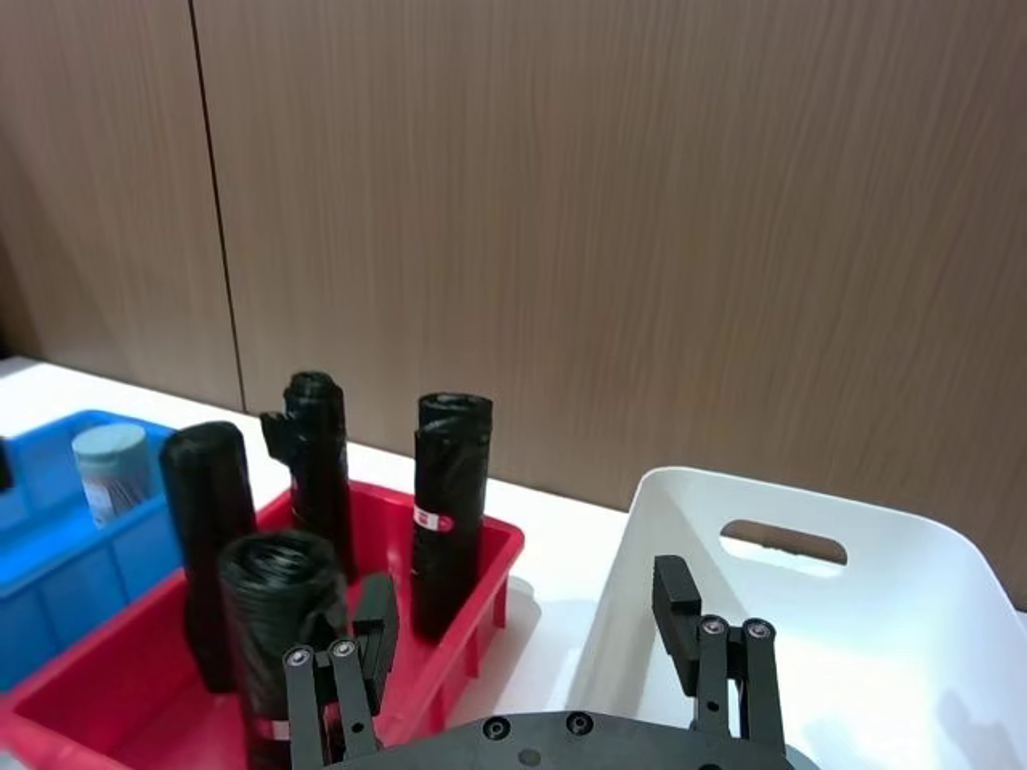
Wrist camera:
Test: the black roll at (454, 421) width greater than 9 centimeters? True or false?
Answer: False.
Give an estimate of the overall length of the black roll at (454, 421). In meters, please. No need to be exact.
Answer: 0.16 meters.
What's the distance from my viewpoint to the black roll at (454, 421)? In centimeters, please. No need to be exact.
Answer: 37 centimeters.
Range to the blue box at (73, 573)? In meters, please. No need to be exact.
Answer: 0.38 meters.
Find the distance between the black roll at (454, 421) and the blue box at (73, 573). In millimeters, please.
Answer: 254 millimeters.
